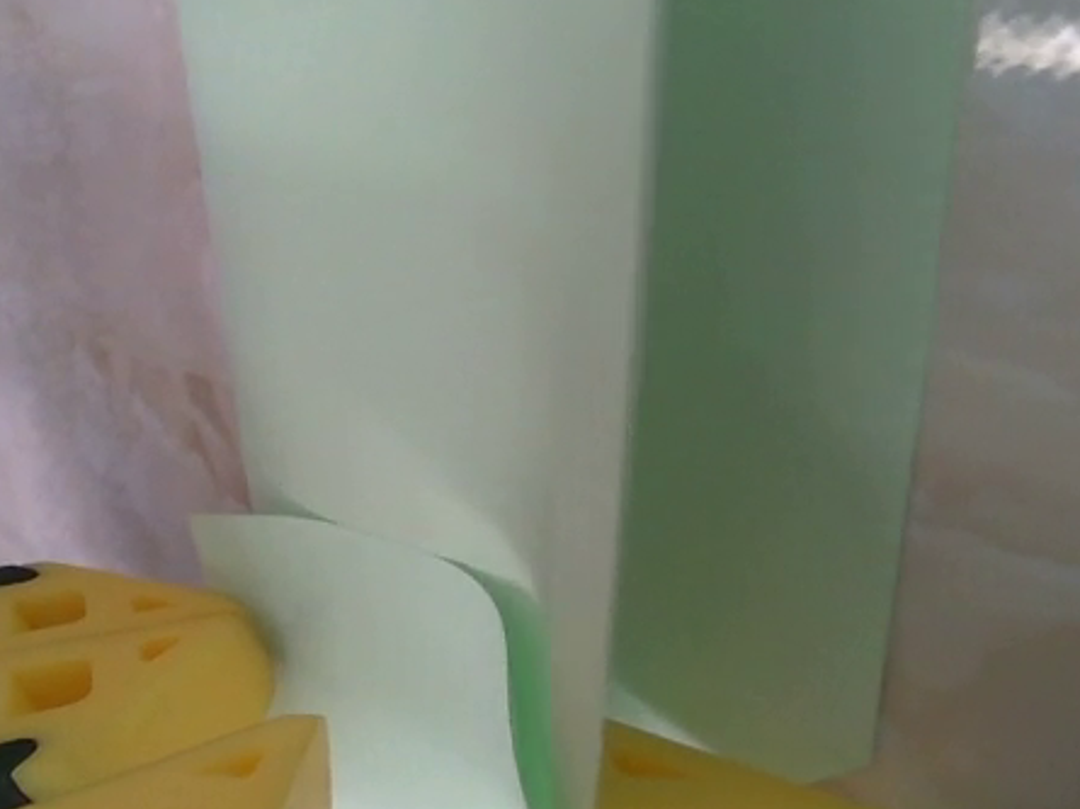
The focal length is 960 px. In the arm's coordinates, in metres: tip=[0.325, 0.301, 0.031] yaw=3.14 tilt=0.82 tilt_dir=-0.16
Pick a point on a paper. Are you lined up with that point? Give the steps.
Paper: pixel (411, 171)
Where the gripper would land, going straight down: (556, 683)
Gap right in the image ≈ -0.019 m
Gap up in the image ≈ 0.054 m
Image right, in the arm's axes = (cos(yaw), sin(yaw)) = (cos(3.14), sin(3.14)) = (-1.000, 0.002)
Image up, in the arm's axes = (-sin(yaw), cos(yaw)) = (-0.002, -1.000)
Move = gap right * image right + gap up * image up = -0.019 * (-1.000, 0.002) + 0.054 * (-0.002, -1.000) = (0.019, -0.054) m
Target = tip + move = (0.325, 0.301) + (0.019, -0.054) = (0.344, 0.247) m
Length of the move = sqrt(0.019^2 + (-0.054)^2) = 0.057 m
Lined up (within 0.02 m)? 0.057 >= 0.02, so no
